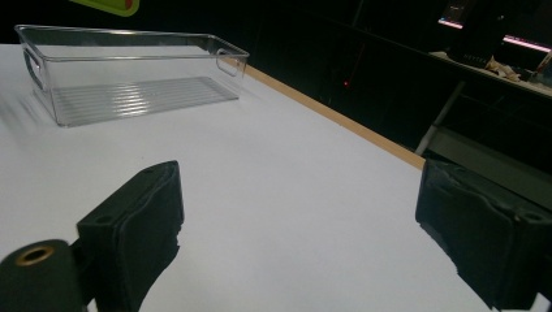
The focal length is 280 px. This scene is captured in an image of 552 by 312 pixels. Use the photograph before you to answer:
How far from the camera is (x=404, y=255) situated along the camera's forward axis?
261mm

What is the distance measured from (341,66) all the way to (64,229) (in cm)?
200.9

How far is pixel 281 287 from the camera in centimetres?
20.3

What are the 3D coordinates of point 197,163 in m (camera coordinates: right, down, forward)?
(-0.082, 0.008, 0.298)

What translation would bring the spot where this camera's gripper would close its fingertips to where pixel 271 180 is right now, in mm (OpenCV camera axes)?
(-13, 20, 193)

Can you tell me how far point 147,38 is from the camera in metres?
0.405

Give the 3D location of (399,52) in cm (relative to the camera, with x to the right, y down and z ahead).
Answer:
(45.8, -38.3, 104.3)

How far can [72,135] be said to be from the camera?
0.934 ft

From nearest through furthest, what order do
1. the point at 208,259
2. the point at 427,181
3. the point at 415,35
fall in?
the point at 427,181, the point at 208,259, the point at 415,35

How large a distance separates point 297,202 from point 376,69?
5.784 feet

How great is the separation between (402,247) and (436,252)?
1.46 inches

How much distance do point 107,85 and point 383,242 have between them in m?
0.349

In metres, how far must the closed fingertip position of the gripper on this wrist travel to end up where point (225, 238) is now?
0.139

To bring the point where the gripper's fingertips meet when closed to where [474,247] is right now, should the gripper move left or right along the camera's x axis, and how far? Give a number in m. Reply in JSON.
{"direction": "right", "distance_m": 0.041}

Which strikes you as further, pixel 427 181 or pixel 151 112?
pixel 151 112

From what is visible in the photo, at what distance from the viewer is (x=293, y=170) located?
330 mm

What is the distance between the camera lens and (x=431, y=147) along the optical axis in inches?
63.85

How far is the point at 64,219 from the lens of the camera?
0.205 metres

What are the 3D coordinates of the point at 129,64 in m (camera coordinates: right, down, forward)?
(-0.170, -0.106, 0.327)

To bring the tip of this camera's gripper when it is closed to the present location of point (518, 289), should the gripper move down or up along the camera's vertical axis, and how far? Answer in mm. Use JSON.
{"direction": "down", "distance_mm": 23}

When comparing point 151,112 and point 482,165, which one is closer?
point 151,112

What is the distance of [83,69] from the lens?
0.947 feet

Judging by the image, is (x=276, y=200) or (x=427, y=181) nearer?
(x=427, y=181)

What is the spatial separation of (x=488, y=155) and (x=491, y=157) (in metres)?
0.019

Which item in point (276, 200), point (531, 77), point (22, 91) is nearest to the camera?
point (276, 200)

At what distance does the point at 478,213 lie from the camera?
0.069m

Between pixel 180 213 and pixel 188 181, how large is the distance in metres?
0.189
